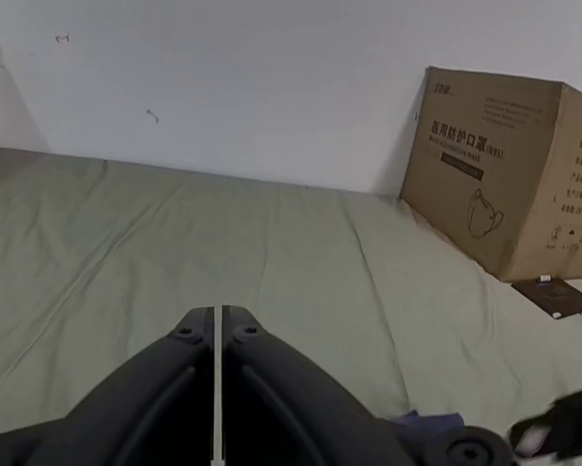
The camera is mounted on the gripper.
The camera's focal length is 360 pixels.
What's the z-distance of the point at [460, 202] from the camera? 1.021 meters
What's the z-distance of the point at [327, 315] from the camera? 0.584 meters
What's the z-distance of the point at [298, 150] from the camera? 1.186 meters
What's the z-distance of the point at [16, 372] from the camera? 0.309 meters
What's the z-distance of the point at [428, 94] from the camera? 1.177 meters
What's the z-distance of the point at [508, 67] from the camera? 1.218 meters
